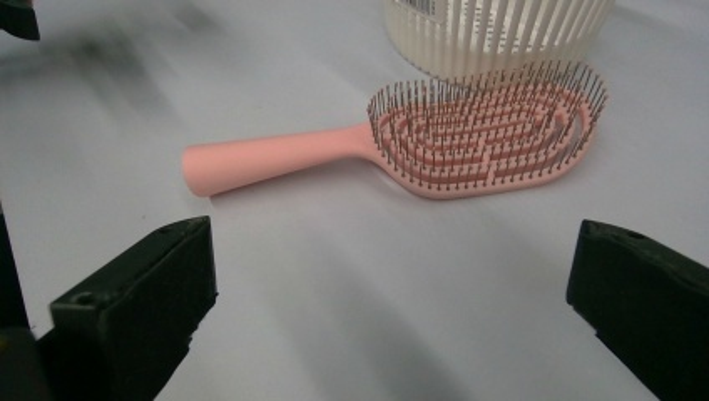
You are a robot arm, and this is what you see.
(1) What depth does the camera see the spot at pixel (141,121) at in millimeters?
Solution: 269 millimeters.
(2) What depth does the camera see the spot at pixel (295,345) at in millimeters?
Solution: 163 millimeters.
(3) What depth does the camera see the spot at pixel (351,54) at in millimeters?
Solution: 278 millimeters.
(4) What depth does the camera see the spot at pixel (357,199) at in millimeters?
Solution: 203 millimeters.
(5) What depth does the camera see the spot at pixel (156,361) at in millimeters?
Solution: 66 millimeters.
